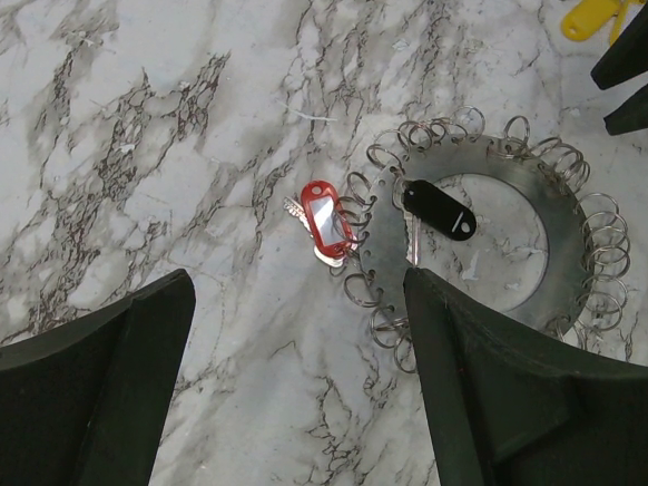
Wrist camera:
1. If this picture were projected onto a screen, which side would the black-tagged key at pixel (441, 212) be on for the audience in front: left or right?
right
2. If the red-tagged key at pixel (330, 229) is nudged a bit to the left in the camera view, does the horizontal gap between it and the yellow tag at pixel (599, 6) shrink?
no
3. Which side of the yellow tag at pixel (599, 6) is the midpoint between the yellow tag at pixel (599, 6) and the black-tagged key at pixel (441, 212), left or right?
left
